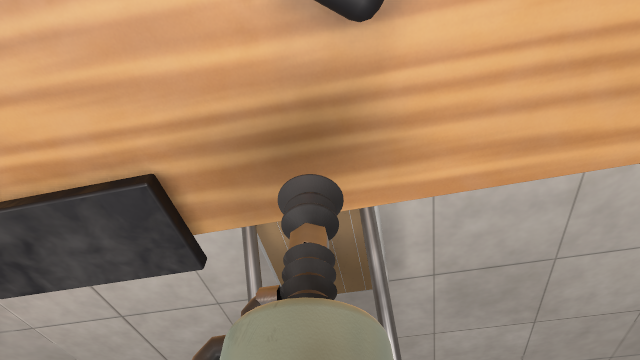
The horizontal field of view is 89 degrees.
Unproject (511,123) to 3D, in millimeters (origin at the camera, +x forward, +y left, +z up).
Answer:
(337, -196, 58)

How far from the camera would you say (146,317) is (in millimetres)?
1947

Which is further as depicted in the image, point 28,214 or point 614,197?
point 614,197

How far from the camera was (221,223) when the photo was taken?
1.372ft

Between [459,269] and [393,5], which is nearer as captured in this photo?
[393,5]

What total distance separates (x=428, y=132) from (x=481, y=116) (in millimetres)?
53

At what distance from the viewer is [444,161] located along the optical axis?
0.364 meters

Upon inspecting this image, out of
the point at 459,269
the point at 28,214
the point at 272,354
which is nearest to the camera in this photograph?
the point at 272,354

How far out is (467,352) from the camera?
2.231m

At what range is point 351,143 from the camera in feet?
1.147

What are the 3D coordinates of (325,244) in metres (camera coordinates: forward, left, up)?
(0.101, -0.002, -0.020)

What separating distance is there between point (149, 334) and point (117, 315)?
0.247 m

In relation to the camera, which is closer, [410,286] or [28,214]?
[28,214]

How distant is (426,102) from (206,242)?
1451 mm

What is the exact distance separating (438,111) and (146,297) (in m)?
1.984

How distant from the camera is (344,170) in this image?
37.0cm

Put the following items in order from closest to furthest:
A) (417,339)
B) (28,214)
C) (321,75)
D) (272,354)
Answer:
(272,354) → (321,75) → (28,214) → (417,339)

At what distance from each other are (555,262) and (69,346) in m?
2.942

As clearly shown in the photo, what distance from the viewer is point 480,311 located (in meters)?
1.935

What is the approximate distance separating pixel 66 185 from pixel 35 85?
0.121m

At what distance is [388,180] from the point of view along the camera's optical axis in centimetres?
37.9

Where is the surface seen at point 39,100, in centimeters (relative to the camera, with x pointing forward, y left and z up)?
(31.8, 27.1, 7.7)

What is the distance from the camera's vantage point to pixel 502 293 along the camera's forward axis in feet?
6.004
